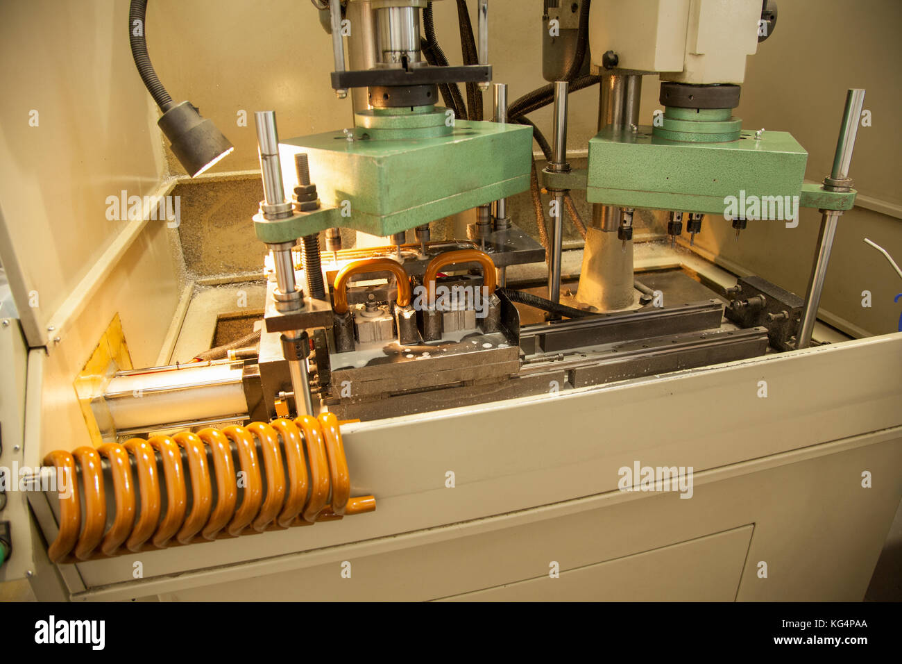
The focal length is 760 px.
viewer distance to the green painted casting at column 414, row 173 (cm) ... 100.6
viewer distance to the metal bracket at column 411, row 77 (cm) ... 105.5
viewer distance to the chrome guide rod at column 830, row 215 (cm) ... 118.0
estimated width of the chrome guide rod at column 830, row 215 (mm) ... 26
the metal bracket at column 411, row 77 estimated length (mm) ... 222
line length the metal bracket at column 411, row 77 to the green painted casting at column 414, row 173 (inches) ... 6.0
